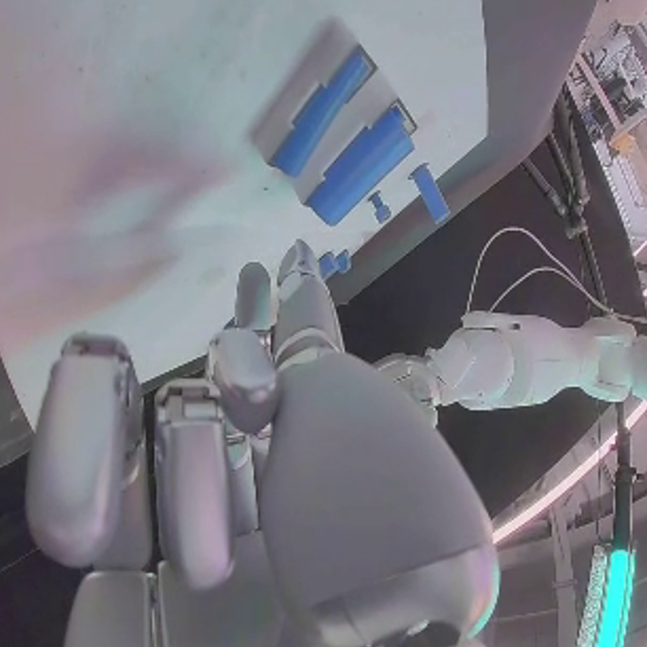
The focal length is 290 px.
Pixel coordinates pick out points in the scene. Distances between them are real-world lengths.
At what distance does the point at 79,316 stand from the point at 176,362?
18.4 centimetres

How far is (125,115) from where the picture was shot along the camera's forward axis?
6.7 centimetres

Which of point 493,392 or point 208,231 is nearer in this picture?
point 208,231

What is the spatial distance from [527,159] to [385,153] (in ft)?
2.342

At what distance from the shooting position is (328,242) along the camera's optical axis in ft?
0.910

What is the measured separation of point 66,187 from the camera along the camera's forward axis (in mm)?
68

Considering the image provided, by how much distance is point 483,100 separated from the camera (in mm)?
199

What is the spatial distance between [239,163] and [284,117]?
0.094 ft

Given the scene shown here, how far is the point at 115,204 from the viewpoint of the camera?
0.295ft

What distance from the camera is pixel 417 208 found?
405 mm

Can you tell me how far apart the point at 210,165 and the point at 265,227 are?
74 mm

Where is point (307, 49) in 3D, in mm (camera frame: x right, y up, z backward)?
(-5, 84, -91)

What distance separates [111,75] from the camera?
55 millimetres

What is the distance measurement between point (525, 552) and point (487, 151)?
3336 mm

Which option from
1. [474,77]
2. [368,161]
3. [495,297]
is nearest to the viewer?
[368,161]

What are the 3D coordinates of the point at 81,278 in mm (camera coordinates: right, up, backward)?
(-111, 20, -102)

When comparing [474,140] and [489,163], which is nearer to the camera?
[474,140]

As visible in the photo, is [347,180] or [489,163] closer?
[347,180]

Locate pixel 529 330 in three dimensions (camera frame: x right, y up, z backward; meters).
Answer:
(0.292, -0.002, -0.345)

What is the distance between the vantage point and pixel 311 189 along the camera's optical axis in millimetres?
143

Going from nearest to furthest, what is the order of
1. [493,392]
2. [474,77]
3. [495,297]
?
1. [474,77]
2. [493,392]
3. [495,297]

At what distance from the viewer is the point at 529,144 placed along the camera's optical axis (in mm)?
458

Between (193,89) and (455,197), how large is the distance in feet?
1.720
